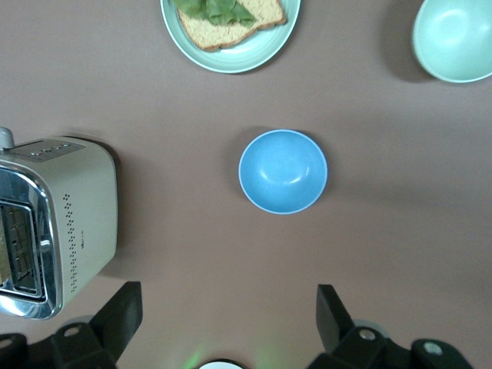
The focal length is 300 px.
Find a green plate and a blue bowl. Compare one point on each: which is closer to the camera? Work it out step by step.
Green plate: pixel (258, 48), depth ≈ 44.3 cm
Blue bowl: pixel (282, 164), depth ≈ 49.9 cm
Depths: 44.3 < 49.9
Closer to the camera: green plate
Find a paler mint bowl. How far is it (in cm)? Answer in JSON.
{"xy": [451, 38], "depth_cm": 40.8}
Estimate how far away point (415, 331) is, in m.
0.579
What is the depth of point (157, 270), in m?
0.609
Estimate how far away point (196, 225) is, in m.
0.564
